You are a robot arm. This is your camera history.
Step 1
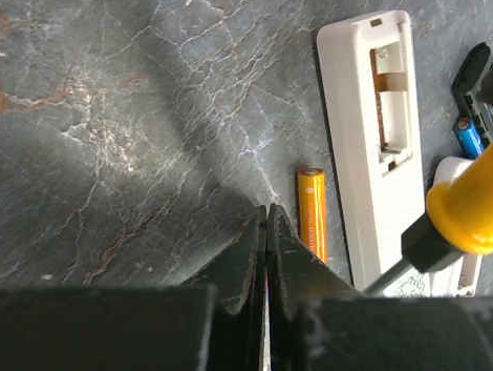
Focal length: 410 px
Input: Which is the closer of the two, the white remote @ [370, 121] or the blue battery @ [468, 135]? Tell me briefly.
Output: The white remote.
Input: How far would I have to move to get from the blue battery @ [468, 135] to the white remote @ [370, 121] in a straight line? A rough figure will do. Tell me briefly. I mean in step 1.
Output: roughly 11 cm
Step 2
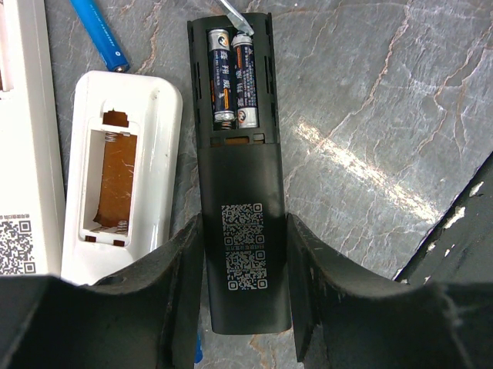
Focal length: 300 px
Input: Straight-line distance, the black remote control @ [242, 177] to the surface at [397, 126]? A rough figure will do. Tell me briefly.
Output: Looks like 8 cm.
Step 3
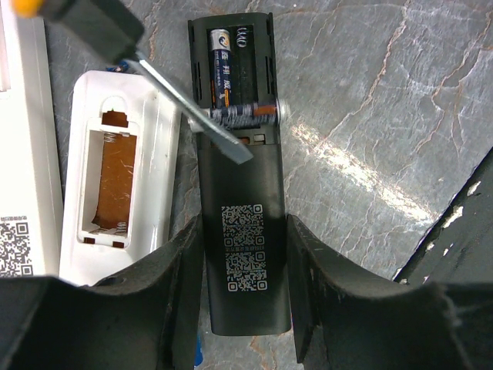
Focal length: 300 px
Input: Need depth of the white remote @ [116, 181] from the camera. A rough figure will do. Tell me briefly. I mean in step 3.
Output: 14 cm, roughly.
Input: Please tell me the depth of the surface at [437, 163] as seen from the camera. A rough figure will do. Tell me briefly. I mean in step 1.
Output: About 23 cm from the camera.
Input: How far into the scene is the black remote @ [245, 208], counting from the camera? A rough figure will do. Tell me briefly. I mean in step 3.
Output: Depth: 14 cm.
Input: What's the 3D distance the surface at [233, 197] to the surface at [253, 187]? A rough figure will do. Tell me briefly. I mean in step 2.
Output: About 1 cm apart.
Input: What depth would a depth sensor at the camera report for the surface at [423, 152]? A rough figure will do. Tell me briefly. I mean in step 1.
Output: Roughly 21 cm from the viewpoint.
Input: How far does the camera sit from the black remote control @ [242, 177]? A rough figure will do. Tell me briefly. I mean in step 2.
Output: About 14 cm from the camera.
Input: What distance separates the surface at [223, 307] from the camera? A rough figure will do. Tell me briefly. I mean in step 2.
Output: 14 cm from the camera.
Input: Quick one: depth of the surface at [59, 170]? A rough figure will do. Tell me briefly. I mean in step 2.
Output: About 15 cm from the camera.
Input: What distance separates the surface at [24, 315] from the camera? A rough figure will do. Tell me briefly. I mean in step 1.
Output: 3 cm, roughly.
